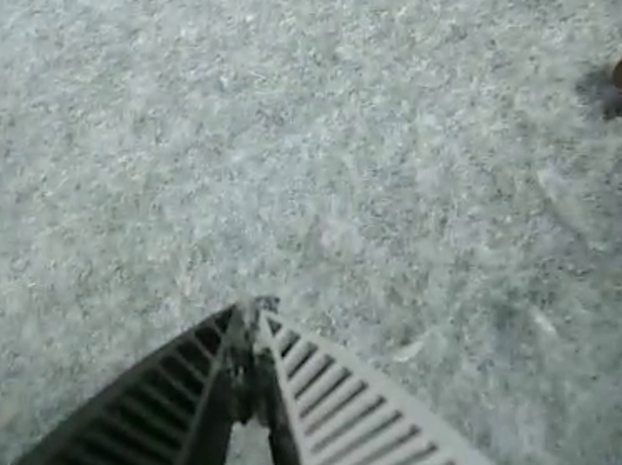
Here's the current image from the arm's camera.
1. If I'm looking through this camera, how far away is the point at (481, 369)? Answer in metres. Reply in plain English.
The point at (481, 369) lies at roughly 0.176 m from the camera.
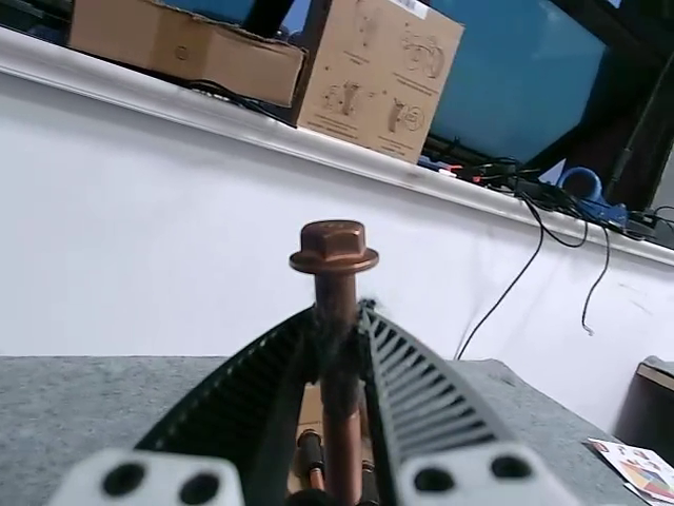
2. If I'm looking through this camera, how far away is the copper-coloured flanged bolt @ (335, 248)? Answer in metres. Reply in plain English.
The copper-coloured flanged bolt @ (335, 248) lies at roughly 0.123 m from the camera.
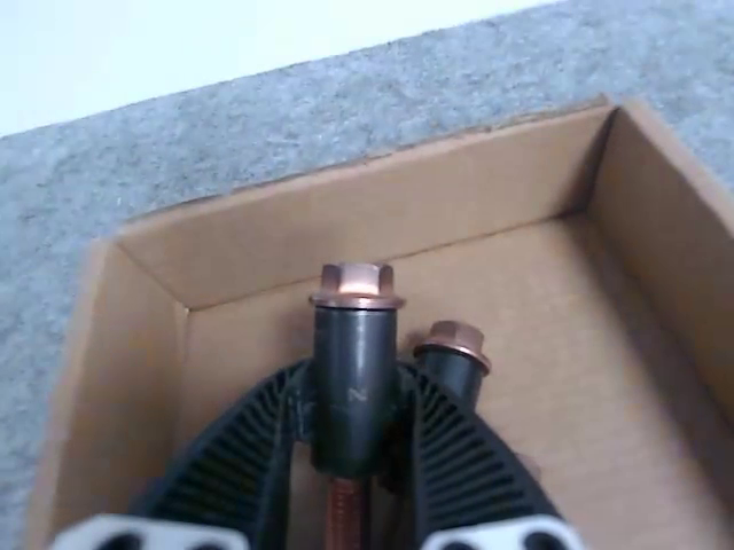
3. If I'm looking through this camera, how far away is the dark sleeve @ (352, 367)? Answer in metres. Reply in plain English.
The dark sleeve @ (352, 367) lies at roughly 0.106 m from the camera.
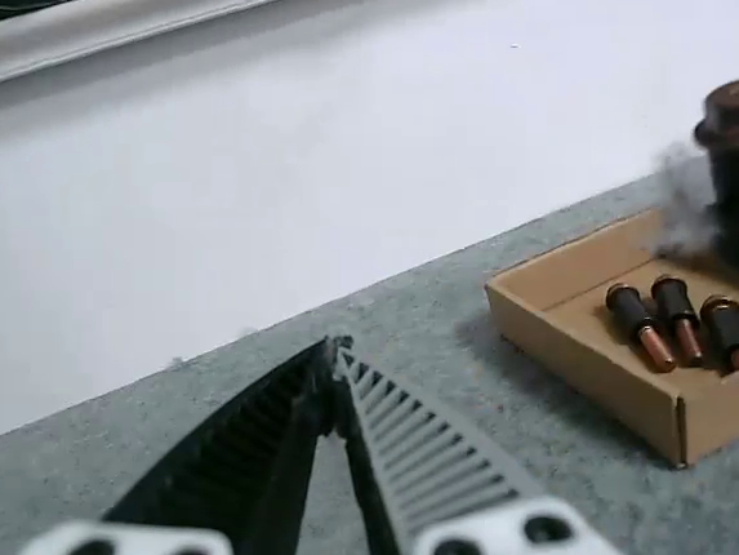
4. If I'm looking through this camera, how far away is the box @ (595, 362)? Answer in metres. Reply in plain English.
The box @ (595, 362) lies at roughly 0.290 m from the camera.
